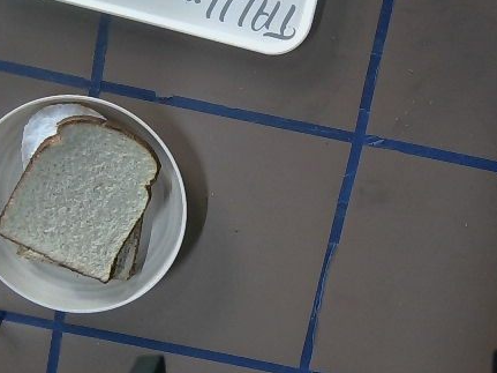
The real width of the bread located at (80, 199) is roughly 0.103 m.
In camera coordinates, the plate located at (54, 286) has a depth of 0.503 m.
